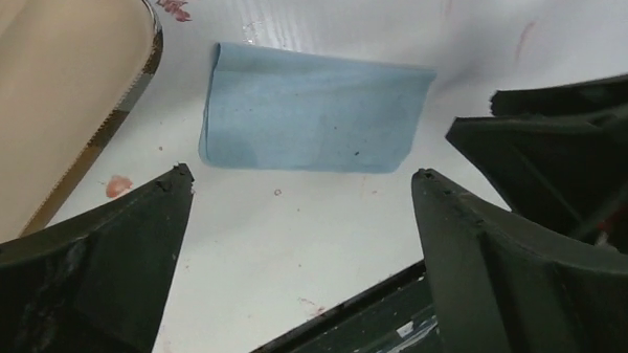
By how much, and which way, is the light-blue cloth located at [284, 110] off to the side of the gripper?
14 millimeters left.

Depth reading at the light-blue cloth?
Around 224 millimeters.

